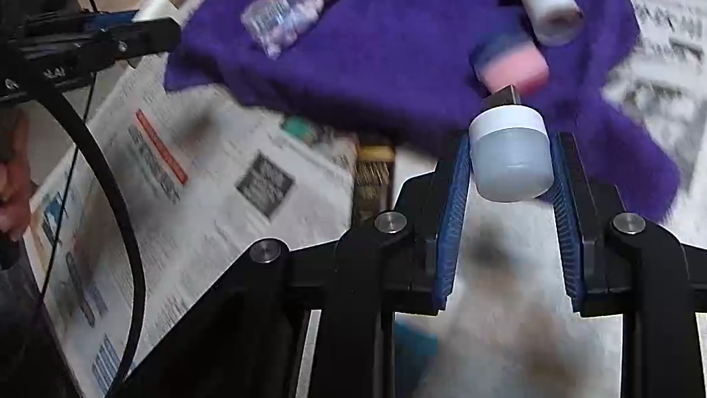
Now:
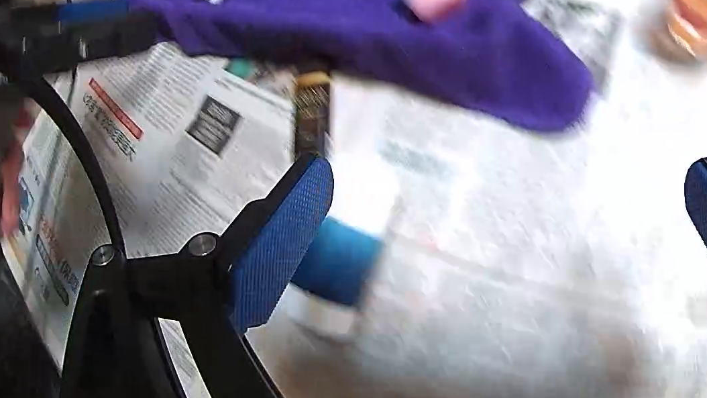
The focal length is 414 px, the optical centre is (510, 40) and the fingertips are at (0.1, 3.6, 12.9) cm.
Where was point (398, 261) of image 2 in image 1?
[457, 356]
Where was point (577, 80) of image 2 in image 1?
[664, 180]
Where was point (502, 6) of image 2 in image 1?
[588, 93]
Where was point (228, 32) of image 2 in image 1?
[283, 92]
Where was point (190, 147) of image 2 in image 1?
[238, 204]
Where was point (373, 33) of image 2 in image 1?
[441, 108]
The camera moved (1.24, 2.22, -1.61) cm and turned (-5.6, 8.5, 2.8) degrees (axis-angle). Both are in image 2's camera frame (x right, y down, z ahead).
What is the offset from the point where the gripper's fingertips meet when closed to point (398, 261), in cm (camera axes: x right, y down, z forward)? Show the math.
Match in image 1: (457, 356)
Lens distortion: too large to triangulate
Depth by eye ≈ 16.1 cm
Right of the camera ≈ -5.0 cm
Down from the camera ≈ 9.9 cm
From the fingertips = (right, down, depth) − fingertips = (-5.0, 9.9, 16.1) − (0.1, 3.6, 12.9) = (-5.1, 6.3, 3.2) cm
Between the fingers? no
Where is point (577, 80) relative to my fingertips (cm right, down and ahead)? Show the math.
Match in image 1: (664, 180)
Lens distortion: too large to triangulate
Depth by eye ≈ 19.5 cm
Right of the camera = (x − centre x) × depth / focal length = (577 − 510) × 19.5 / 414 = 3.2 cm
Down from the camera = (y − centre y) × depth / focal length = (80 − 40) × 19.5 / 414 = 1.9 cm
From the fingertips = (right, down, depth) − fingertips = (3.2, 1.9, 19.5) − (0.1, 3.6, 12.9) = (3.1, -1.7, 6.6) cm
Between the fingers? no
